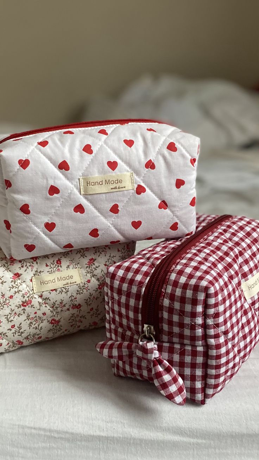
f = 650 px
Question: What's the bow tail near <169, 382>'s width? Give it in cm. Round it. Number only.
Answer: 2

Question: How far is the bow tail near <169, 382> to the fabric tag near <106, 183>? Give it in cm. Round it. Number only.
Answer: 19

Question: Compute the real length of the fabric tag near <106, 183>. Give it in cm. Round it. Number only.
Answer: 5

